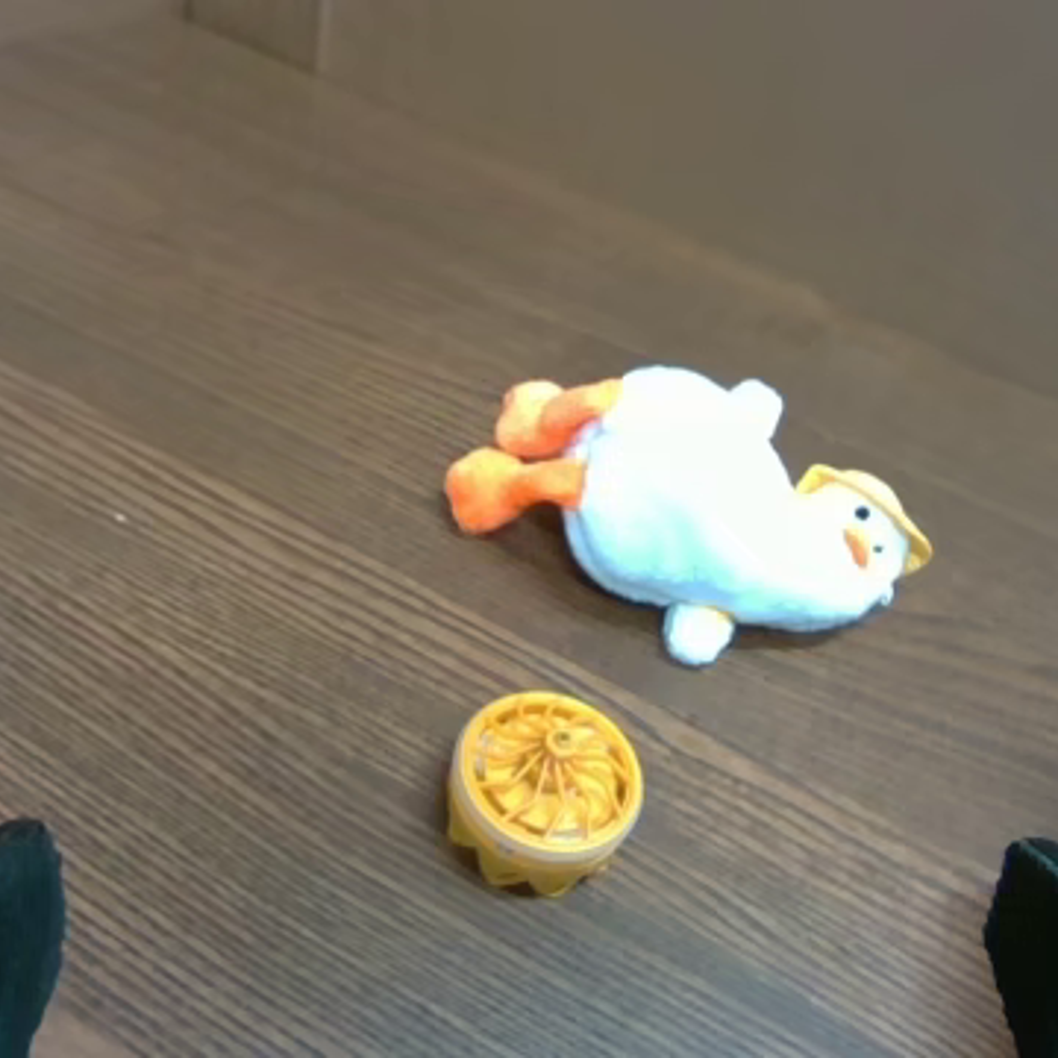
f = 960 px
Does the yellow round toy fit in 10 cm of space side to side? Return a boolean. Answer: true
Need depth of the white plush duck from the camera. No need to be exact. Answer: The white plush duck sits about 31 cm away.
